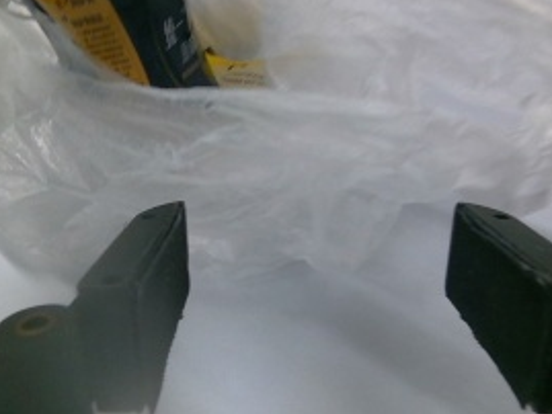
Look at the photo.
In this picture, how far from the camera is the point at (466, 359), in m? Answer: 0.153 m
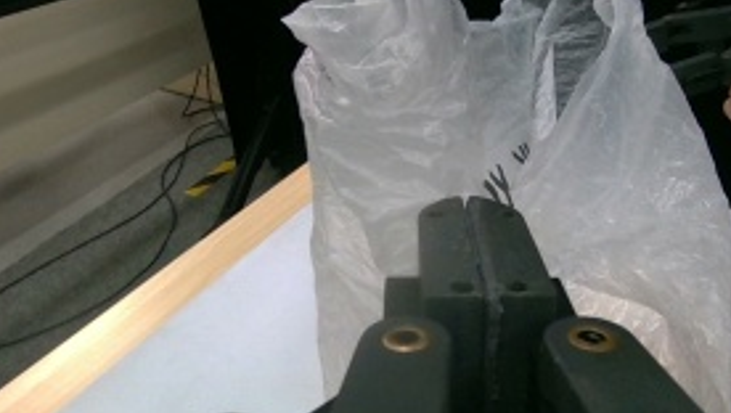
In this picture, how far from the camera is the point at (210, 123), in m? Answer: 2.205 m
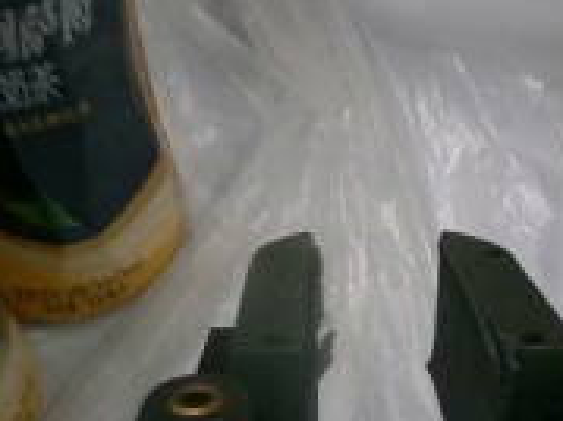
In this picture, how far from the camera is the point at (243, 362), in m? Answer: 0.075 m
